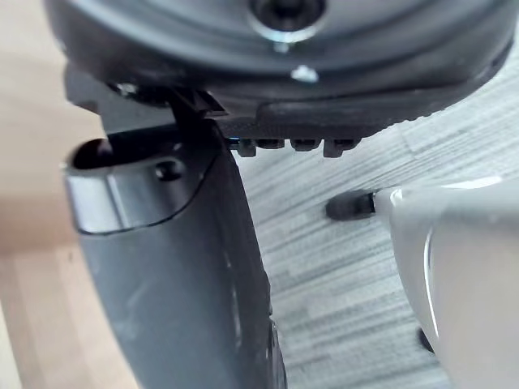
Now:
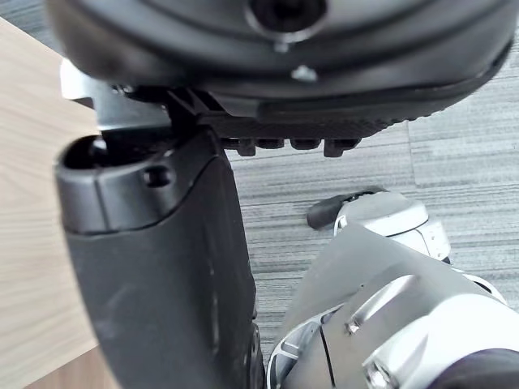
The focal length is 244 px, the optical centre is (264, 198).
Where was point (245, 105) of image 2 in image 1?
on the gripper
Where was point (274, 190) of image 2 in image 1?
[286, 204]
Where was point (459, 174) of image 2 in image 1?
[457, 122]
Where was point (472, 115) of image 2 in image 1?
hidden
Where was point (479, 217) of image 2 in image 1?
[498, 157]
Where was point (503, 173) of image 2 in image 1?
[505, 103]
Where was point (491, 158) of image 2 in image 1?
[486, 93]
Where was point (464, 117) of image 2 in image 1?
hidden
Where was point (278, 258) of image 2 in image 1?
[312, 265]
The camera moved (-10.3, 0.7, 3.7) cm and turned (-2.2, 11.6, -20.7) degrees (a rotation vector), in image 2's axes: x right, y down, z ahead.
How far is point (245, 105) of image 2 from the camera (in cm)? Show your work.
In image 1: it moves with the camera, so can't triangulate
Estimated depth ≈ 5.8 cm
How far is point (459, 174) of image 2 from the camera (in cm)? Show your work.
In image 1: (457, 122)
Lens distortion: small
Corrected for the turn = (457, 122) rotated by (2.2, -11.6, 20.7) degrees = (402, 179)
Shift in x = 402 − 459 = -57 px
Pixels from centre = 402 − 264 = 138 px
Depth = (focal length × move right − pixels from centre × move ahead) / shift = (244 × (-10.3) − 138 × 3.7) / (-57) = (-2513.2 − 510.6) / (-57) = -3023.8 / (-57) = 53.0 cm
